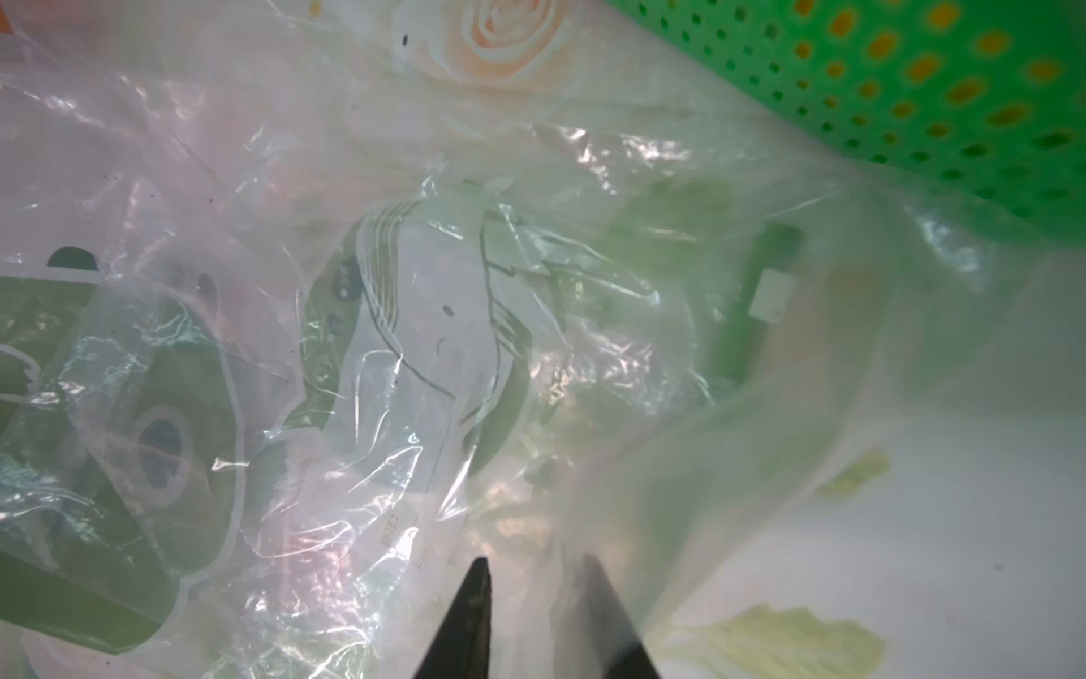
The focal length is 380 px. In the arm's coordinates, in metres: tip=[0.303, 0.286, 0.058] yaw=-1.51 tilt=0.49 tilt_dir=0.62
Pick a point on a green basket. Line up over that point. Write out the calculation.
Green basket: pixel (940, 88)
Going straight down, the gripper lands at: (569, 494)
Offset right in the image: about 0.078 m
Offset up in the image: about 0.099 m
Image right, in the arm's axes = (cos(yaw), sin(yaw)) = (cos(-1.51), sin(-1.51)) = (0.061, -0.998)
Image up, in the arm's axes = (-sin(yaw), cos(yaw)) = (0.998, 0.061)
Move = offset right * image right + offset up * image up = 0.078 * (0.061, -0.998) + 0.099 * (0.998, 0.061) = (0.104, -0.072) m
Goal = tip + move = (0.303, 0.286) + (0.104, -0.072) = (0.407, 0.214) m
Length of the move = sqrt(0.104^2 + (-0.072)^2) = 0.126 m
Lined up to begin with (within 0.02 m)? 0.126 >= 0.02, so no
